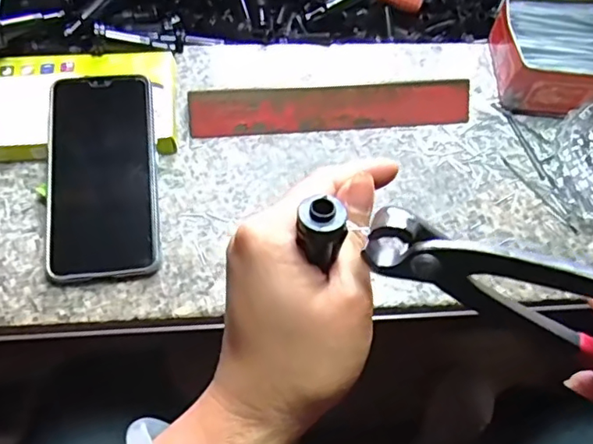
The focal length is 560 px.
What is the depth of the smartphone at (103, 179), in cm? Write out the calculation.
Opposite edges: (100, 76), (100, 278)
True size across the line of sight ~ 14.5 cm
Size in the image = 278 - 76 = 202 px
Depth = focal length * true size / size in the image = 560 * 14.5 / 202 = 40.2 cm
